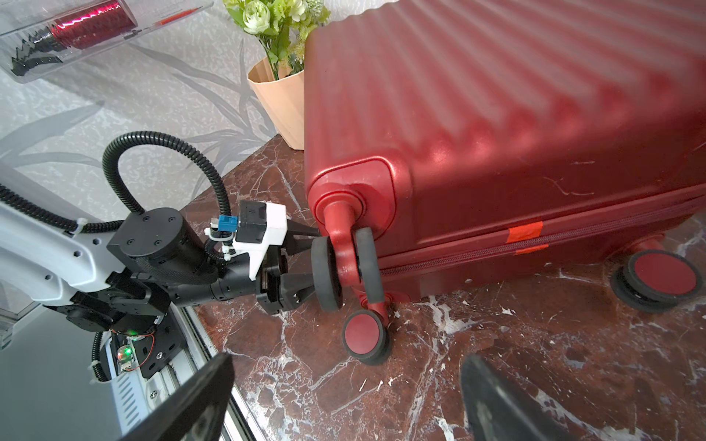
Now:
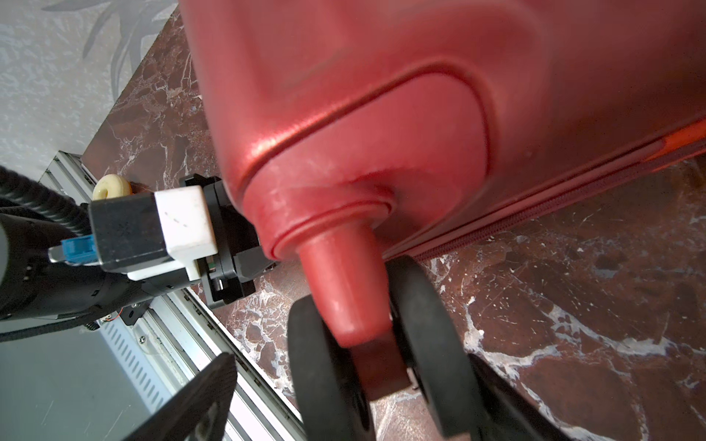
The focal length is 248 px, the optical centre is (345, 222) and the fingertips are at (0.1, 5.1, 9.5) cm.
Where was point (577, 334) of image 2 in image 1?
[563, 420]
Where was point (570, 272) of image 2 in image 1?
[547, 360]
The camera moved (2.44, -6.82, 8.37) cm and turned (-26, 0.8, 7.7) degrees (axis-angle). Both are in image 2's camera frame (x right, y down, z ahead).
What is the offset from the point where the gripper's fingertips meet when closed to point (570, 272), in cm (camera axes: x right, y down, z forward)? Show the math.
In image 1: (547, 360)
Lens distortion: small, but non-square pixels can throw off triangulation
Depth ≈ 23.6 cm
Right of the camera ≈ 21.6 cm
Down from the camera ≈ 4.4 cm
From the fingertips = (right, down, depth) - fingertips = (21.6, 4.4, 23.6) - (0.1, 5.1, 9.5) = (21.5, -0.7, 14.1) cm
Between the fingers? no
